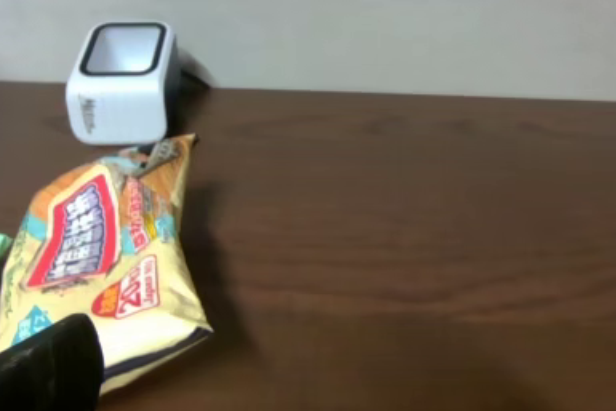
The yellow snack bag at pixel (96, 266) lies to the gripper's left.
The approach depth from the fingertips to the yellow snack bag at pixel (96, 266) is about 15.7 centimeters.
